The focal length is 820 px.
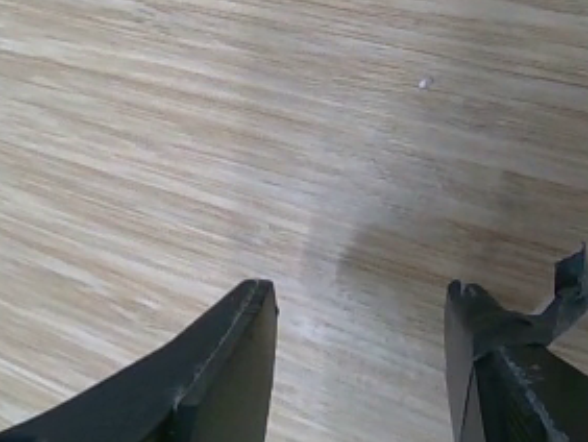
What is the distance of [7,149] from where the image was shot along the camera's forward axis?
20.6 cm

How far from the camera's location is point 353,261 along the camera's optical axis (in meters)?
0.161

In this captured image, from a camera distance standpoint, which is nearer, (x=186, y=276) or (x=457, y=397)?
(x=457, y=397)

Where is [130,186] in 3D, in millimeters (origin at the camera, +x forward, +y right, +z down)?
(187, -36, -8)

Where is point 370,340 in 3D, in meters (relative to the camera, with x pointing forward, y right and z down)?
(0.162, 0.015, 0.024)

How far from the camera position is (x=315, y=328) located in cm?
16.8

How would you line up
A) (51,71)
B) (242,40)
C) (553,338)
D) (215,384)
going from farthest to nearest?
(51,71) > (242,40) > (553,338) > (215,384)

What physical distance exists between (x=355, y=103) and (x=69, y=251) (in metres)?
0.086

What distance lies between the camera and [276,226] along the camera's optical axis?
16.9 cm

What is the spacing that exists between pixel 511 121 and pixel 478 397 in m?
0.051

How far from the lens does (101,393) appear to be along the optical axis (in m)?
0.095

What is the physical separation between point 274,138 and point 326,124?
0.012 metres

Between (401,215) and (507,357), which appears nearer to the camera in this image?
(507,357)

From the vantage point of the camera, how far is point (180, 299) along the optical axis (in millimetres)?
186

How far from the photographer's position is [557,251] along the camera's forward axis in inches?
5.47

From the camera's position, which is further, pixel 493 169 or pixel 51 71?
pixel 51 71

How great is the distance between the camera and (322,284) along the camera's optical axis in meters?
0.165

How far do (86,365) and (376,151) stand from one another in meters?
0.097

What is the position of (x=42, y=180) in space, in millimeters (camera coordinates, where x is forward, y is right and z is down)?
(201, -60, -10)

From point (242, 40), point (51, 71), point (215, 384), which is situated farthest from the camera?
point (51, 71)

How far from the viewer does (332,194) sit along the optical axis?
160 millimetres

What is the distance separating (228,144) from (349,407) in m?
0.060
